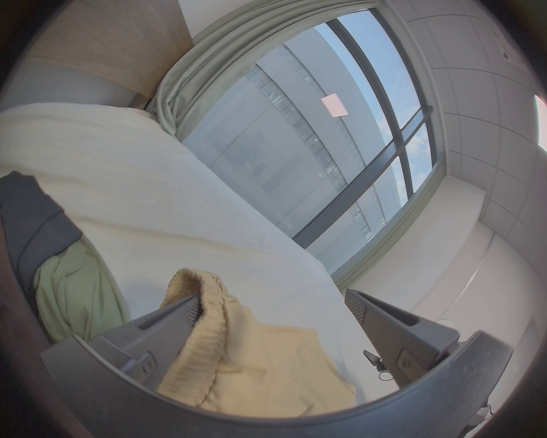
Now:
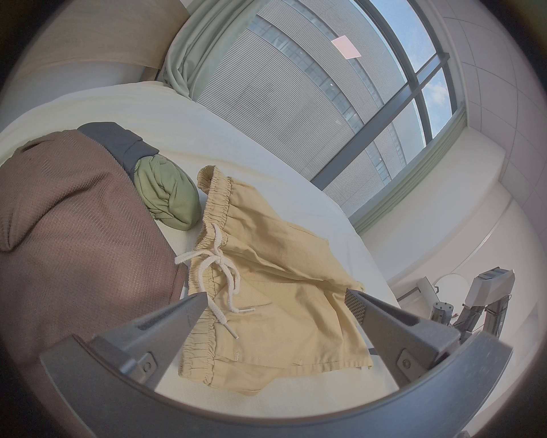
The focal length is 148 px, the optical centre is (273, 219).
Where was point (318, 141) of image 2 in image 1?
[304, 198]
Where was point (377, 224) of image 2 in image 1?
[360, 280]
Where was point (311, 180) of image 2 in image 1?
[294, 236]
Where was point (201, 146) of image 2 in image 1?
[161, 210]
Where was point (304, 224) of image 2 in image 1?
[290, 314]
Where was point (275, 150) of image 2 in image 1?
[259, 205]
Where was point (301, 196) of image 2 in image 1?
[285, 268]
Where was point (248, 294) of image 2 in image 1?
out of view
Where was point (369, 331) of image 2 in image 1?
on the gripper
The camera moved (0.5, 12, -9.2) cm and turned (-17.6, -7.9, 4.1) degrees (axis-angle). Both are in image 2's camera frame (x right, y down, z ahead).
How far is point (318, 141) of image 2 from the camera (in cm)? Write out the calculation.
Same point in image 1: (304, 198)
Lens distortion: too large to triangulate
Depth ~ 121.8 cm
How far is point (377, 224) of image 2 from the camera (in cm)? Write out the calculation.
Same point in image 1: (360, 280)
Lens distortion: too large to triangulate
Depth ~ 181.2 cm
